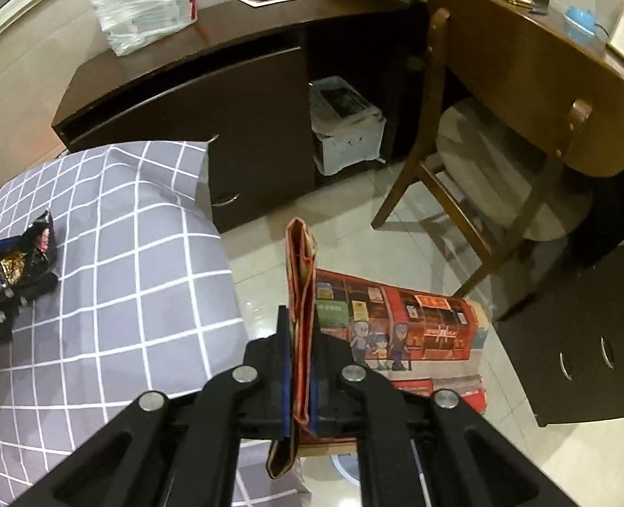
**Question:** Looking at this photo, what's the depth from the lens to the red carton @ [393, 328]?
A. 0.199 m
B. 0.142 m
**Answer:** B.

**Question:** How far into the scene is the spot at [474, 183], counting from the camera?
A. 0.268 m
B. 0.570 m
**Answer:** B.

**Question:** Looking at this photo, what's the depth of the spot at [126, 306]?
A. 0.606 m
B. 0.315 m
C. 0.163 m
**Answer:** C.

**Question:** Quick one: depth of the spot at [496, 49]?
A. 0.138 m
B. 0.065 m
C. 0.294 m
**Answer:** C.

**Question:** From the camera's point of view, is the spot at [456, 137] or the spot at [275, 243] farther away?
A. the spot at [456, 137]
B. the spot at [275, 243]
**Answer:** B.

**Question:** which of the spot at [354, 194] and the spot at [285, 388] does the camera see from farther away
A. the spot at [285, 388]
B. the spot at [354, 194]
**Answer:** B.

